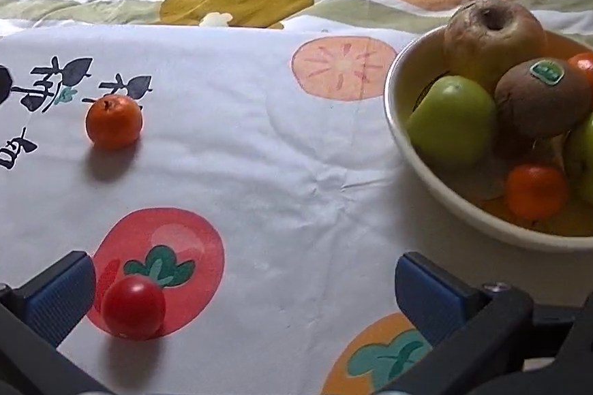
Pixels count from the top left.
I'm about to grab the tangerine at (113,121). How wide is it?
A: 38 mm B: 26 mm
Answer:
A
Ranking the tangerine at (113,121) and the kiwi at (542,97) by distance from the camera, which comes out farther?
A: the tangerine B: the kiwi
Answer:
A
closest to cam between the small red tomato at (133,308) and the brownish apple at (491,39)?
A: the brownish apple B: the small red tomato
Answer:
B
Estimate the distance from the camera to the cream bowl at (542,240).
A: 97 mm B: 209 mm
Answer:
B
